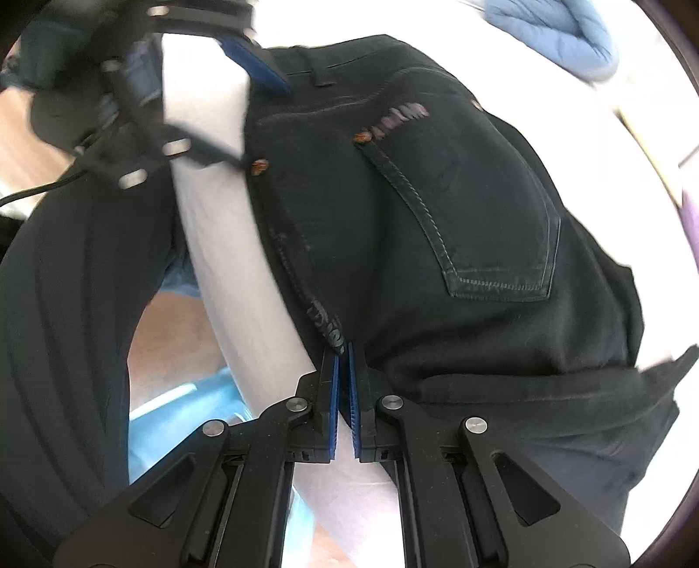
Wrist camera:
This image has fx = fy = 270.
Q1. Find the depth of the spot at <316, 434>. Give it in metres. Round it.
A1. 0.07 metres.

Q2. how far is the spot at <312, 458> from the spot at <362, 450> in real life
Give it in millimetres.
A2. 16 millimetres.

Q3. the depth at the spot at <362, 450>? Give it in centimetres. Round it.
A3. 7 centimetres.

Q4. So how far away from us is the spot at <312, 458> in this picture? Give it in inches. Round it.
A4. 3 inches.

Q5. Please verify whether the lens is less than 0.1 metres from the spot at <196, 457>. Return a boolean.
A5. True

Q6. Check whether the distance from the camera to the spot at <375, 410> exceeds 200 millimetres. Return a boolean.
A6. False

